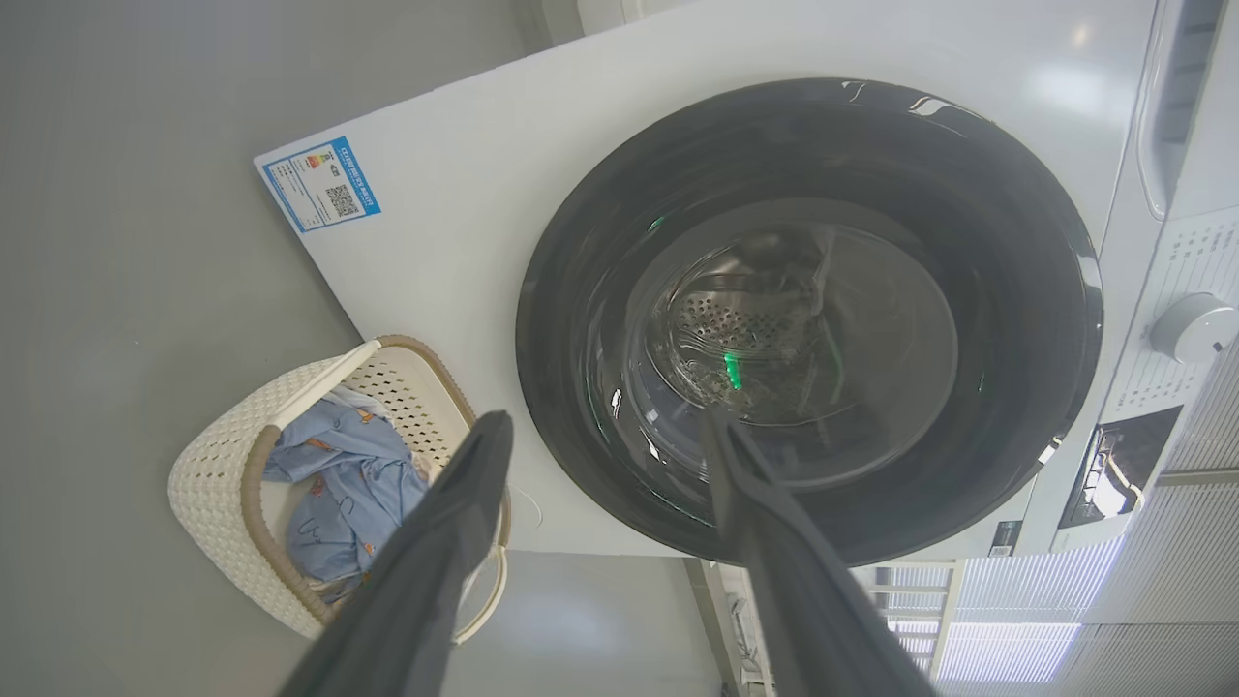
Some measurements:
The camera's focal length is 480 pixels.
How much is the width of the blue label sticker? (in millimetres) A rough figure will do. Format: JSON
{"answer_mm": 66}
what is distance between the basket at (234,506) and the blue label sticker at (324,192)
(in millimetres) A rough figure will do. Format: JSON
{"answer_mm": 266}
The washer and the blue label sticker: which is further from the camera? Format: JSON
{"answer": "blue label sticker"}
